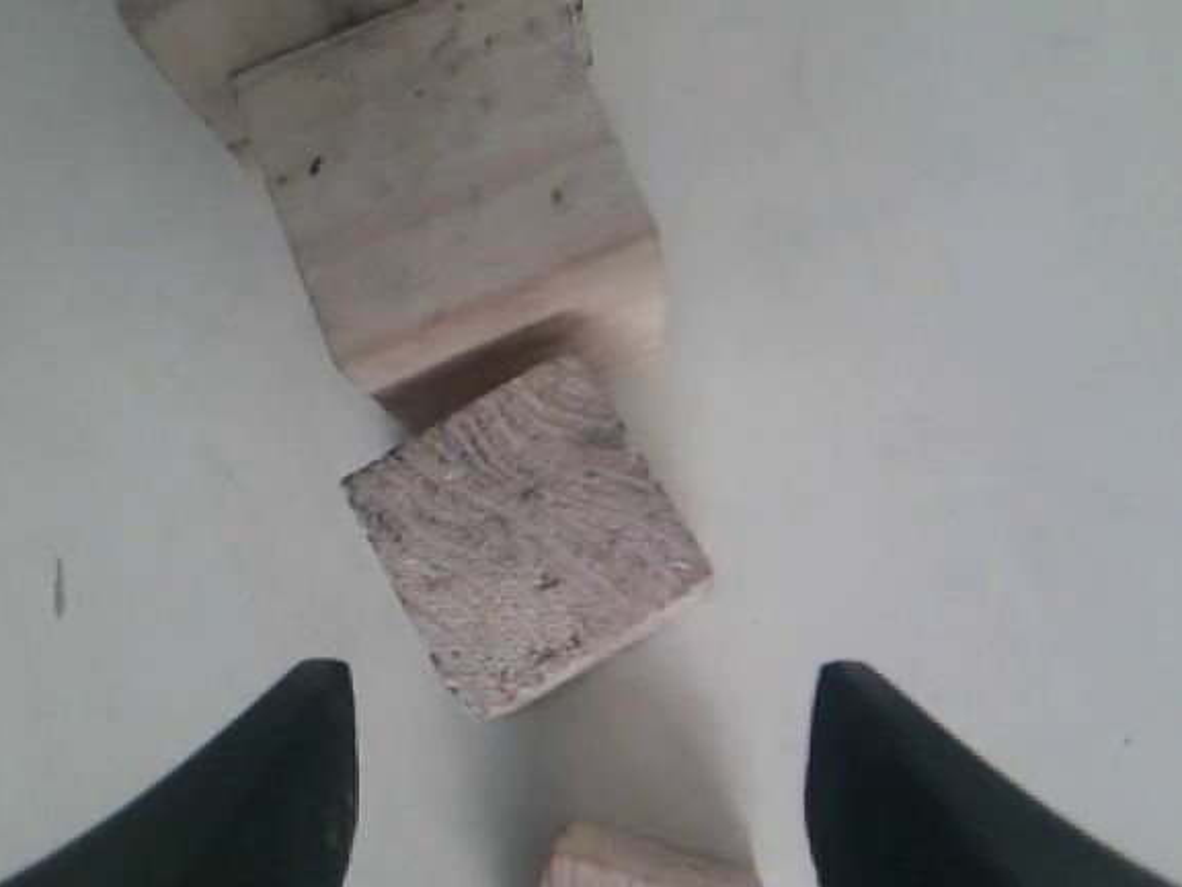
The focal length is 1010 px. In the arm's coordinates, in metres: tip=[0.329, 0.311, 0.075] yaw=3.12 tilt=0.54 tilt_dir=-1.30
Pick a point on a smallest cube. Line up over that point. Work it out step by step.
Smallest cube: pixel (534, 549)
Spot straight below the gripper: (642, 676)
Error right in the image ≈ -0.015 m
Error up in the image ≈ 0.024 m
Image right, in the arm's axes = (cos(yaw), sin(yaw)) = (cos(3.12), sin(3.12)) = (-1.000, 0.022)
Image up, in the arm's axes = (-sin(yaw), cos(yaw)) = (-0.022, -1.000)
Move = error right × image right + error up × image up = -0.015 × (-1.000, 0.022) + 0.024 × (-0.022, -1.000) = (0.014, -0.024) m
Goal = tip + move = (0.329, 0.311) + (0.014, -0.024) = (0.343, 0.287) m
Length of the move = √(0.014² + (-0.024)²) = 0.028 m
Lined up to begin with (within 0.02 m)? 0.028 ≥ 0.02, so no
